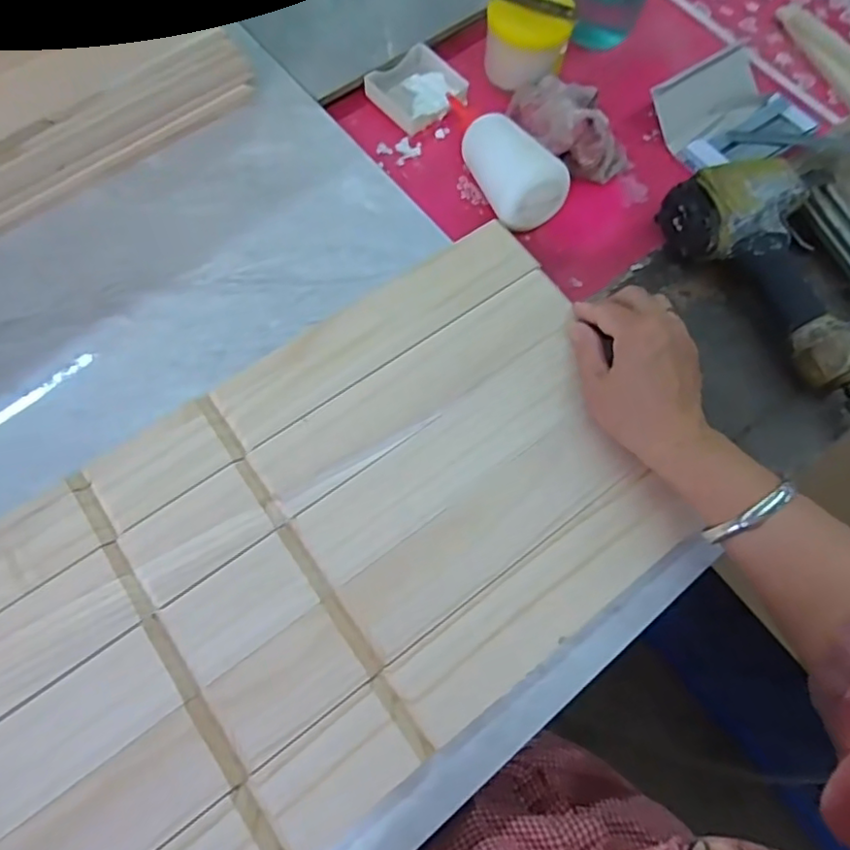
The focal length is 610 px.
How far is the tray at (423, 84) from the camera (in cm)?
58.0
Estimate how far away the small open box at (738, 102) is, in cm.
56.2
